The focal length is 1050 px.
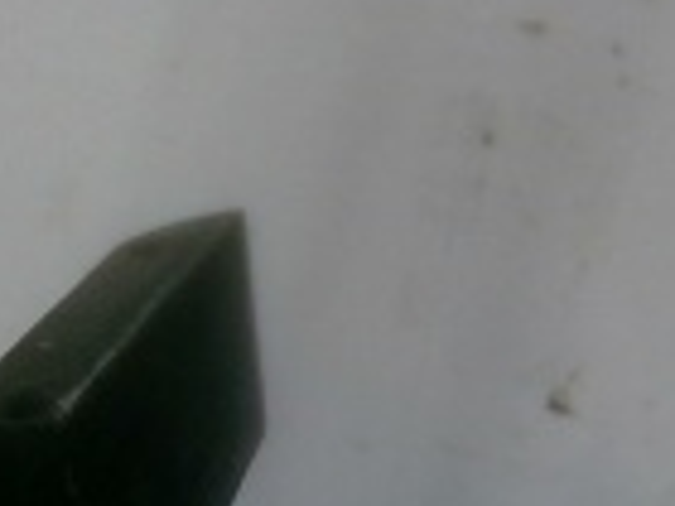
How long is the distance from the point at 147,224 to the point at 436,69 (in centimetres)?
9.4

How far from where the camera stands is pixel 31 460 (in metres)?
0.074

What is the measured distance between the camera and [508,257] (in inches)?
11.07

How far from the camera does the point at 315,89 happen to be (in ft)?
0.957

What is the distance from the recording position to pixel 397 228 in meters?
0.289

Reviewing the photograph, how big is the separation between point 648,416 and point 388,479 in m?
0.076

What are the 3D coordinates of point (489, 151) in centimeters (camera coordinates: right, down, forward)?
(4.2, -2.7, 28.0)

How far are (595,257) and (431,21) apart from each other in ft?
0.254

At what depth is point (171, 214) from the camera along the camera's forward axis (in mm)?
308

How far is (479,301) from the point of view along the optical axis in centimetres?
28.5

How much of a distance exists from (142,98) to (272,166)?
0.042 m

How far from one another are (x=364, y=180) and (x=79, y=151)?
8.4 centimetres

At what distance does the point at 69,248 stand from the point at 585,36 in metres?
0.159

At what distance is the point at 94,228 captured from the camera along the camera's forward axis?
1.032 ft

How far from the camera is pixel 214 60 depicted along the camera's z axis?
299 mm

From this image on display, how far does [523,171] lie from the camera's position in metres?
0.278

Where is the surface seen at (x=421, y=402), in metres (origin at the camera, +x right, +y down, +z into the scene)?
(0.024, 0.042, 0.293)

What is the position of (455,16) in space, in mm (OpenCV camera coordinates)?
(32, -63, 279)
